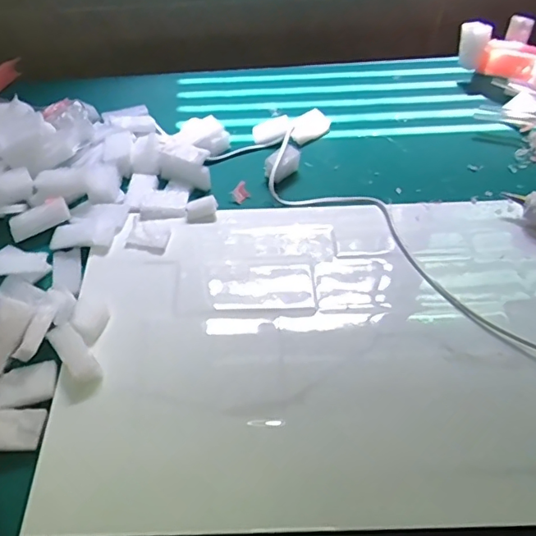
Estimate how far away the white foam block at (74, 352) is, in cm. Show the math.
Edge pixels: (58, 324), (94, 381)
True span ~ 5.6 cm
Span in pixels = sqrt((94 - 58)**2 + (381 - 324)**2) = 67 px
Focal length ~ 520 px
Depth = focal length * true span / span in pixels = 520 * 5.6 / 67 = 43.5 cm
